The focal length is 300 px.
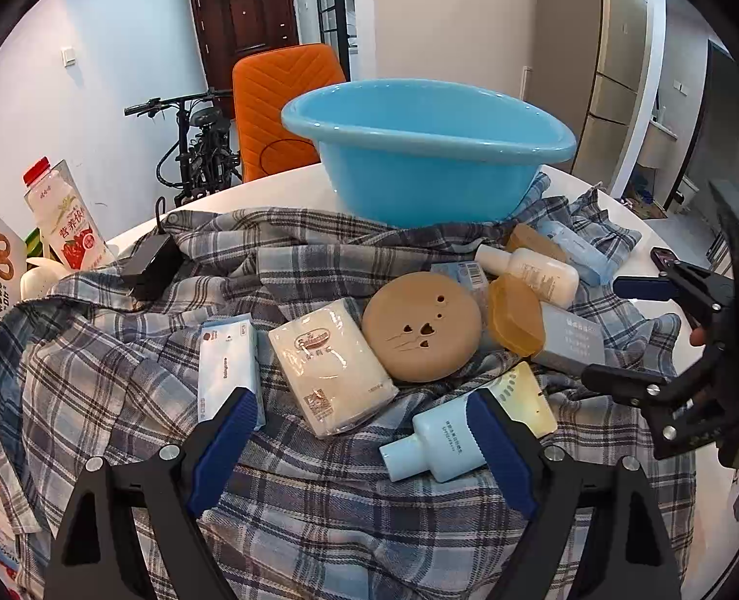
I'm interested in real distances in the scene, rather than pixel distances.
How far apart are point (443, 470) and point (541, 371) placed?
9.8 cm

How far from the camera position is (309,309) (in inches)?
8.26

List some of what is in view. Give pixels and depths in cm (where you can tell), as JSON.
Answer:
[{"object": "white tissue pack", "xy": [331, 367], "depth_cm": 17.0}, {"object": "white bottle", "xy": [531, 275], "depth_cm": 20.6}, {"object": "blue plastic basin", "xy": [426, 151], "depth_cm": 16.7}, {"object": "pale blue tube", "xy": [465, 428]}, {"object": "round tan case", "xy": [421, 328], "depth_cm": 18.9}, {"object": "orange chair", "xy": [280, 102]}]

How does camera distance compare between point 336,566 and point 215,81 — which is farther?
point 215,81

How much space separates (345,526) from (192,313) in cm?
20.7

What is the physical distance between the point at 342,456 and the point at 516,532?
0.11 metres

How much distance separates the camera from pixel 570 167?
4.113 ft

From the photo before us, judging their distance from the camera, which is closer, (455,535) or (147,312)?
(455,535)

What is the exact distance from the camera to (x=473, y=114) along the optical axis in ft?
1.12

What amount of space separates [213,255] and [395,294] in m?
0.17

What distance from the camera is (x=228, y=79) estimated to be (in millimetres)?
2624

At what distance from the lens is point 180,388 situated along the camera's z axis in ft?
0.56

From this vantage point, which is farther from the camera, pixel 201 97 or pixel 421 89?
pixel 201 97

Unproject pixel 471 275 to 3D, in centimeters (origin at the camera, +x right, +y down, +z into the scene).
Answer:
(7.9, -1.9, 22.2)

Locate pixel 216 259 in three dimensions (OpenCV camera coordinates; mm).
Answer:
(-138, -38, 245)

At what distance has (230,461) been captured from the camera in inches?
3.04

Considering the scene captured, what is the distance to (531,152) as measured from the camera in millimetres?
165

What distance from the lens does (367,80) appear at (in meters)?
0.34
